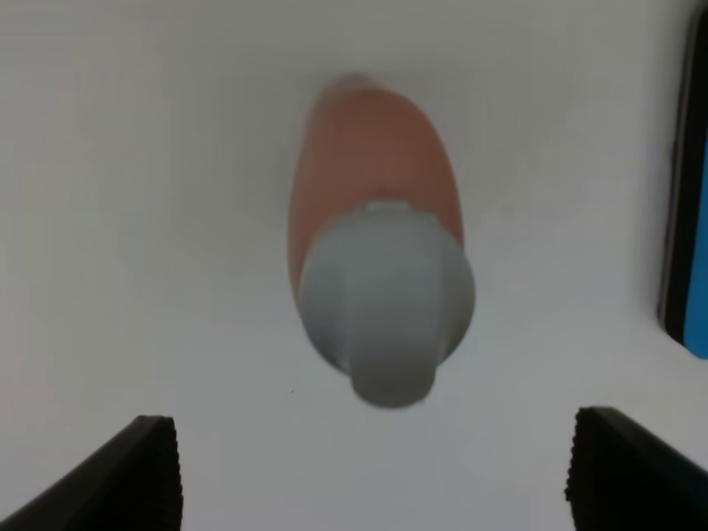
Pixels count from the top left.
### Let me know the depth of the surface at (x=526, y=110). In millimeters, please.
195

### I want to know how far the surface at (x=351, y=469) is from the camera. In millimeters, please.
226

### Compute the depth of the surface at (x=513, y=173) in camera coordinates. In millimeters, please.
202

